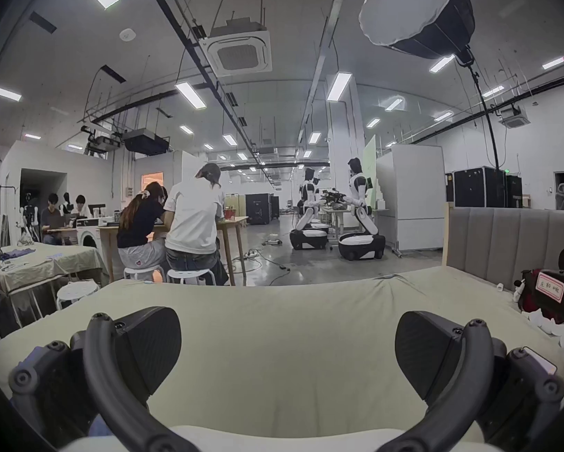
Estimate the distance that separates the point at (436, 209) and the point at (338, 369).
A: 1.71 meters B: 6.19 meters C: 3.26 meters D: 11.77 meters

C

Estimate the distance that separates the point at (214, 246) and the point at (318, 151).
A: 14.53 meters B: 6.81 meters C: 9.95 meters

B

Estimate the distance that separates the point at (427, 243) and the point at (171, 270).
A: 4.88 meters B: 2.44 meters C: 3.45 meters D: 6.91 meters

C

